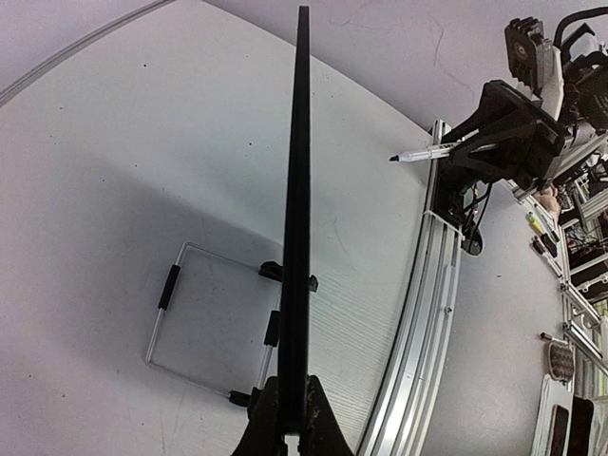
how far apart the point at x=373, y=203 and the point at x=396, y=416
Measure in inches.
12.9 inches.
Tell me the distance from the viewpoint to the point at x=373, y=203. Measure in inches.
20.6 inches.
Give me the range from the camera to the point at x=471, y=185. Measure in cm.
57.0 centimetres.
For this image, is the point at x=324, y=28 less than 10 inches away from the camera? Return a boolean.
False
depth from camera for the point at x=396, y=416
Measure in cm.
35.6 centimetres.
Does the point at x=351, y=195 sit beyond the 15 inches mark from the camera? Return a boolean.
True
